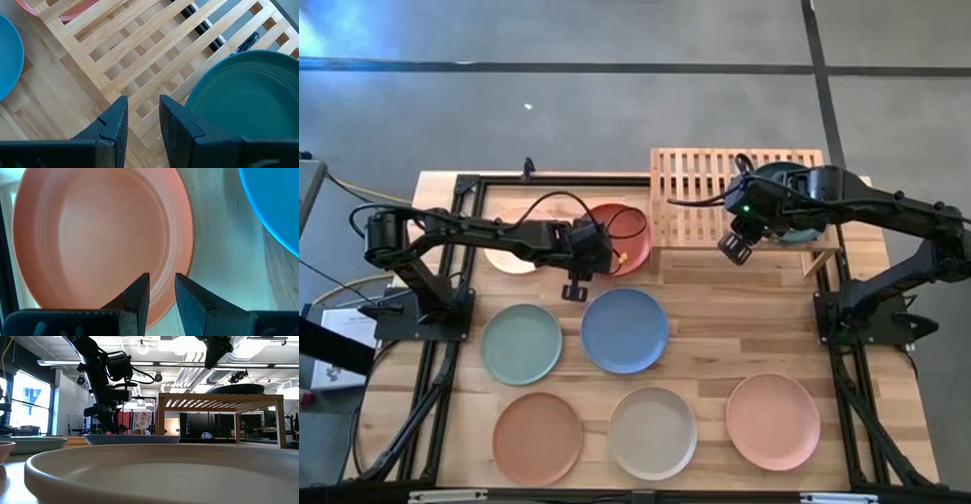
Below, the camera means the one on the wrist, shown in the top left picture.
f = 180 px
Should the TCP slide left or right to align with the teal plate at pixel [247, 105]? Right.
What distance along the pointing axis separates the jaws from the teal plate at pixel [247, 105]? About 7.5 centimetres.
